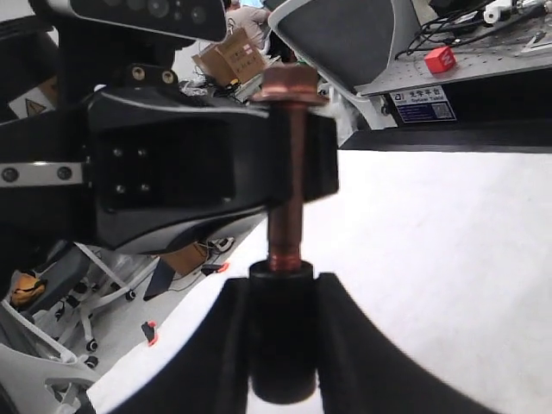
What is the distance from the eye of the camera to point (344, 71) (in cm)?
135.5

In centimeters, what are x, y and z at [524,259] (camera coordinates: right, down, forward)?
(23.0, 6.5, 39.6)

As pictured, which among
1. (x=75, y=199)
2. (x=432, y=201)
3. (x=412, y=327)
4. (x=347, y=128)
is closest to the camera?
(x=75, y=199)

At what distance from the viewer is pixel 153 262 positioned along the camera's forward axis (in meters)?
2.902

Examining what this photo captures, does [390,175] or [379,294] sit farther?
[390,175]

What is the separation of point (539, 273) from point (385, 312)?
0.145m

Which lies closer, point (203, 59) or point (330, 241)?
point (330, 241)

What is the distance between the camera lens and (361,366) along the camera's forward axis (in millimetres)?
77

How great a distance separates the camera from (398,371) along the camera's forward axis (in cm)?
7.5

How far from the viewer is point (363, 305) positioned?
46.5cm

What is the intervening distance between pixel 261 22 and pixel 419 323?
3.394m

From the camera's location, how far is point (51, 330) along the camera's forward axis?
9.143 feet

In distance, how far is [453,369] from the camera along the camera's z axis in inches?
13.75

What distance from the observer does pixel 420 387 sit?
70 millimetres

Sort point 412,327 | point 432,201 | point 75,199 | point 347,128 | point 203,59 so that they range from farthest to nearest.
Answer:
1. point 203,59
2. point 347,128
3. point 432,201
4. point 412,327
5. point 75,199

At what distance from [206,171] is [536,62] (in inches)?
23.01

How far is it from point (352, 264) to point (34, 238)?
1.389 ft

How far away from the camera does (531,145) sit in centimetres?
53.2

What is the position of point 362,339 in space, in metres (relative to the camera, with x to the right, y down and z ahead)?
(0.017, 0.031, 0.086)

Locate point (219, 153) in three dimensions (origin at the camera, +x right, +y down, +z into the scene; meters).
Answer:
(-0.015, -0.009, 0.110)

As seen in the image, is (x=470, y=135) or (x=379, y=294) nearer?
(x=379, y=294)

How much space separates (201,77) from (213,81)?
0.096m

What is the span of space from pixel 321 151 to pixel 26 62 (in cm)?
16.9
